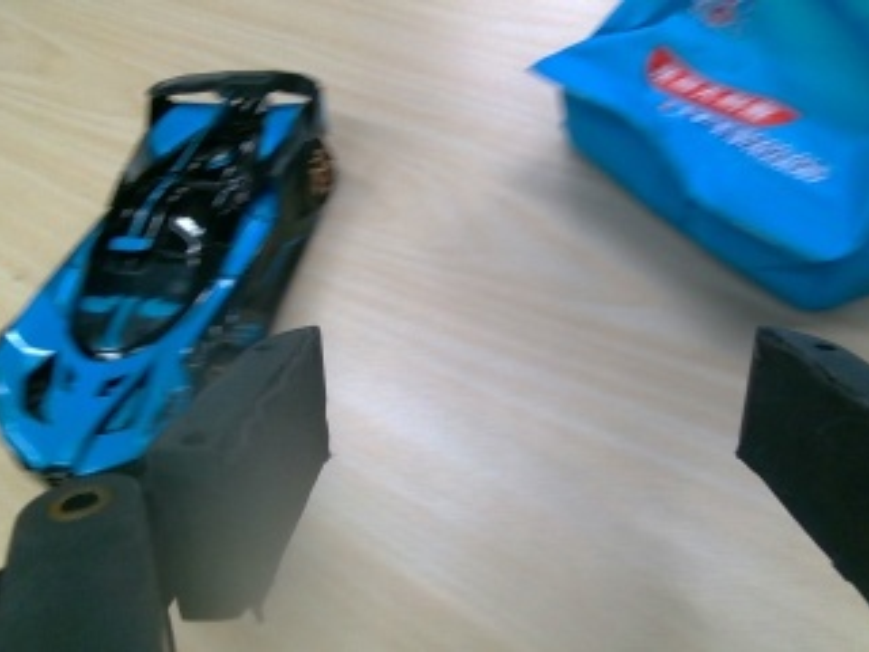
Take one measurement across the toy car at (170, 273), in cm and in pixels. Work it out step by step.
True size ≈ 15.1 cm
Endpoints: (46, 476), (294, 73)
Apparent size = sqrt((294 - 46)^2 + (476 - 73)^2) = 473 px
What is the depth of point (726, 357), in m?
0.168
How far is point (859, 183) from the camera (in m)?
0.150
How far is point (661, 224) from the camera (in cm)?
19.9
